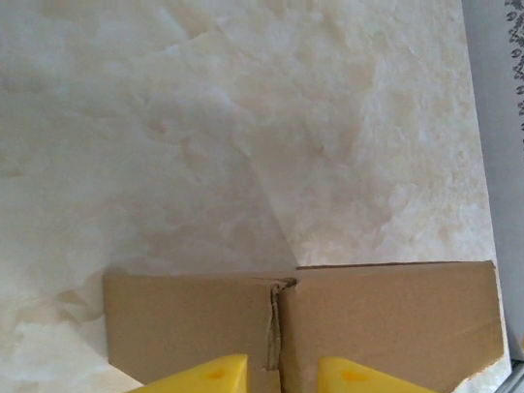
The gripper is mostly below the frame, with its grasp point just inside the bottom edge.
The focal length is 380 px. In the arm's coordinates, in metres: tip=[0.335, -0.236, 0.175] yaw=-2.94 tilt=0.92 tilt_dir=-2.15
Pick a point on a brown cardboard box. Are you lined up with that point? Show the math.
Brown cardboard box: pixel (420, 323)
Where the gripper would land if lowered straight down: (86, 327)
Gap right in the picture ≈ 0.074 m
Gap up in the picture ≈ 0.008 m
Picture right, in the arm's axes = (cos(yaw), sin(yaw)) = (cos(-2.94), sin(-2.94)) = (-0.980, -0.200)
Picture up, in the arm's axes = (-sin(yaw), cos(yaw)) = (0.200, -0.980)
Move = gap right · picture right + gap up · picture up = 0.074 · (-0.980, -0.200) + 0.008 · (0.200, -0.980) = (-0.071, -0.023) m
Goal = tip + move = (0.335, -0.236) + (-0.071, -0.023) = (0.264, -0.259) m
Distance to move = √((-0.071)² + (-0.023)²) = 0.075 m
Lined up (within 0.02 m)? 0.075 ≥ 0.02, so no
